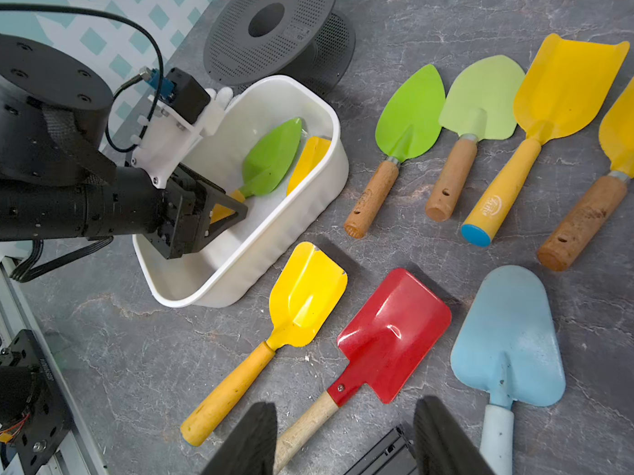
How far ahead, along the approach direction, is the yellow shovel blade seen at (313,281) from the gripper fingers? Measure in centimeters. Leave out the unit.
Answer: 19.6
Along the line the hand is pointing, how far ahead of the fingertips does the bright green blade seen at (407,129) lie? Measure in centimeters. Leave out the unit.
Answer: 28.9
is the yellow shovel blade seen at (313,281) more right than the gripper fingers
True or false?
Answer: False.
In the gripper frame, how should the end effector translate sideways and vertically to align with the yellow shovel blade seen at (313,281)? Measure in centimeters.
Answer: 3.3 left, 7.2 down
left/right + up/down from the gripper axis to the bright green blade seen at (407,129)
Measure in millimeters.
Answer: 65 right, 49 up
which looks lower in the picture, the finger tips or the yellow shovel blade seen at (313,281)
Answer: The finger tips.
